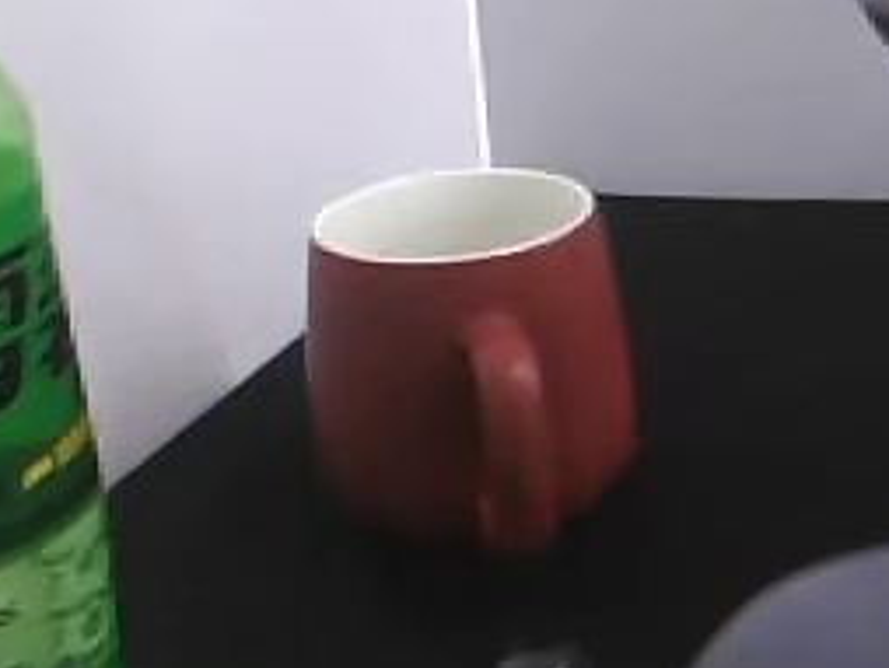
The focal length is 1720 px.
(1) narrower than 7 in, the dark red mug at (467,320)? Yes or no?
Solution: yes
